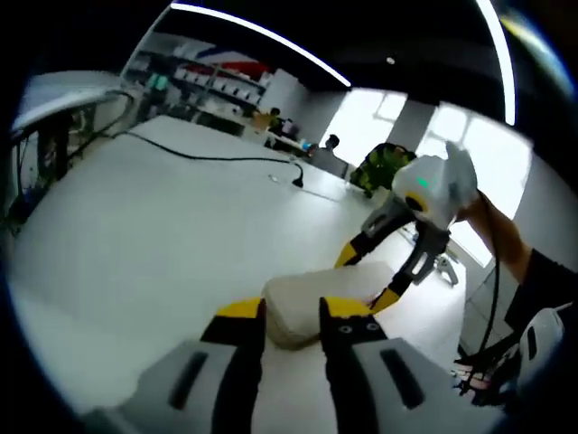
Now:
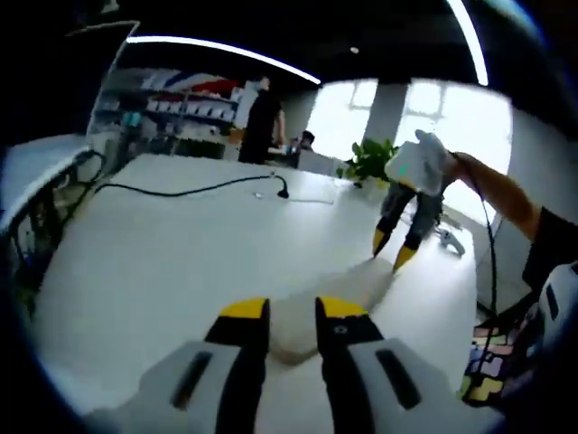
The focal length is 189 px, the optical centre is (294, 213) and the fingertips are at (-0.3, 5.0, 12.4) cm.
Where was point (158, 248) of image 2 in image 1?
[165, 201]
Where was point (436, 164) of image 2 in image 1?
[466, 186]
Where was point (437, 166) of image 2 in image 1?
[465, 190]
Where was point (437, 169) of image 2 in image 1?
[464, 193]
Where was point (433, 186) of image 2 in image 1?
[449, 212]
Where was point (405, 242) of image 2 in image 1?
[409, 259]
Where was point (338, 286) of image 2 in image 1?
[340, 281]
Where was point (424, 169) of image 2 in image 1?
[449, 189]
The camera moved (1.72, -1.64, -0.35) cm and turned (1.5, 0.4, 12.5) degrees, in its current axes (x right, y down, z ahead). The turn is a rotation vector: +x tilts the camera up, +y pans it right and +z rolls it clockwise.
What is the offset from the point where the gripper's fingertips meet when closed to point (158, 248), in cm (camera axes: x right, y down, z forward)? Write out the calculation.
In image 1: (165, 201)
Lens distortion: too large to triangulate
Depth ≈ 20.6 cm
Right of the camera ≈ -18.6 cm
Down from the camera ≈ 4.7 cm
From the fingertips = (right, down, depth) - fingertips = (-18.6, 4.7, 20.6) - (-0.3, 5.0, 12.4) = (-18.3, -0.3, 8.2) cm
Between the fingers? no
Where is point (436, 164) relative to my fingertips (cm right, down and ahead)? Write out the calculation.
In image 1: (466, 186)
Lens distortion: too large to triangulate
Depth ≈ 15.8 cm
Right of the camera ≈ 15.5 cm
Down from the camera ≈ -5.4 cm
From the fingertips = (right, down, depth) - fingertips = (15.5, -5.4, 15.8) - (-0.3, 5.0, 12.4) = (15.8, -10.4, 3.4) cm
Between the fingers? no
